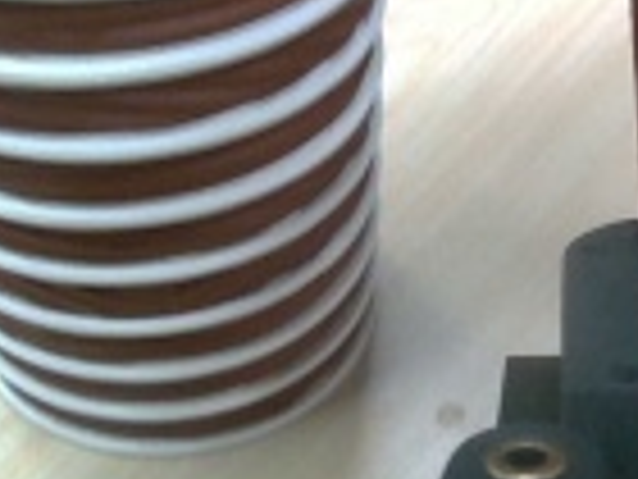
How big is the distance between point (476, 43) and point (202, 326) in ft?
0.533

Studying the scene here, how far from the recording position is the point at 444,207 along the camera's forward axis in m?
0.265

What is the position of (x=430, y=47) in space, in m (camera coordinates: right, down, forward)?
(0.035, -0.060, 0.310)

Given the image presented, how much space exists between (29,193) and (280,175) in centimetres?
3.7

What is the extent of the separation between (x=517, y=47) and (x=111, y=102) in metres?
0.191

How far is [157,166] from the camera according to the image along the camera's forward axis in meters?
0.159

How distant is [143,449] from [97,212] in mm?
72

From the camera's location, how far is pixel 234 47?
5.71 inches

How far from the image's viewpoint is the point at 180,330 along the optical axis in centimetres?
18.9

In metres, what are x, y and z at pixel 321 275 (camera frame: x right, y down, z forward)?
(0.001, 0.007, 0.197)

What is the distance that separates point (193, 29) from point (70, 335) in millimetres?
73

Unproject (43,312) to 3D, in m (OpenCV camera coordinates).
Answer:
(-0.045, 0.013, 0.187)

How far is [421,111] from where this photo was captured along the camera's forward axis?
11.42 inches

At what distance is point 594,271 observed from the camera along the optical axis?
3.69 inches

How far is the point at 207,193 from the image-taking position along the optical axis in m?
0.165

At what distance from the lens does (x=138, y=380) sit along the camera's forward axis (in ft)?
0.649

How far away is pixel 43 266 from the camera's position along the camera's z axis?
17.6 cm
